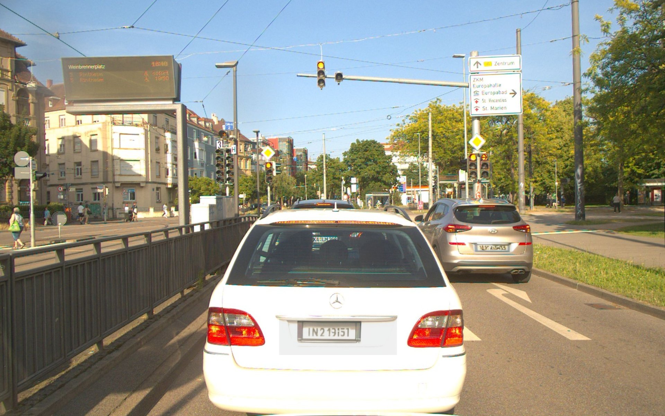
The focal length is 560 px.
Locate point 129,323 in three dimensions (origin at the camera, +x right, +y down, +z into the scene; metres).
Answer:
(-2.07, 1.13, 5.55)

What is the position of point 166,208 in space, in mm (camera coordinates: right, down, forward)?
(-21509, 425, 70196)

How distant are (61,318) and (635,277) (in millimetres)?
9638

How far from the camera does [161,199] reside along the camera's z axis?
79.3 meters

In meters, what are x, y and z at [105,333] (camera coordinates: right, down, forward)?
(-2.08, 1.10, 5.01)

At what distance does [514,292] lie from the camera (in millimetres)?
9977

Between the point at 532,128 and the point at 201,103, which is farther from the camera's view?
the point at 532,128

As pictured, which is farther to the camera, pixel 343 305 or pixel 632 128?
pixel 632 128

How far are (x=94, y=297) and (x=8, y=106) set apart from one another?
53725 millimetres

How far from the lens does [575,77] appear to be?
29932mm

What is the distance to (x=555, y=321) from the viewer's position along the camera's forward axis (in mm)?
7458

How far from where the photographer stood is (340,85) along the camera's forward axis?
1916cm

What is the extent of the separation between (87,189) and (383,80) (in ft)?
216

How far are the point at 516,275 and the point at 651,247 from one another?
19.7 ft

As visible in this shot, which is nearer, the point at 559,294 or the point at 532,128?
the point at 559,294

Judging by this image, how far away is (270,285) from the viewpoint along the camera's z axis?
3314 mm

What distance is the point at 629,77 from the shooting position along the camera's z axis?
21399 millimetres

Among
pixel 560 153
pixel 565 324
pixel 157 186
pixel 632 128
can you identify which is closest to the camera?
pixel 565 324

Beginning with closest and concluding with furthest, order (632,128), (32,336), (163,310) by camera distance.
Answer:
(32,336)
(163,310)
(632,128)

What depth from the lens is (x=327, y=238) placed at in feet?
11.8

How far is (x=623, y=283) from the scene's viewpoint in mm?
9787

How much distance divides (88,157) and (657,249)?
73462 mm

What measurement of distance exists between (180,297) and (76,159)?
2991 inches
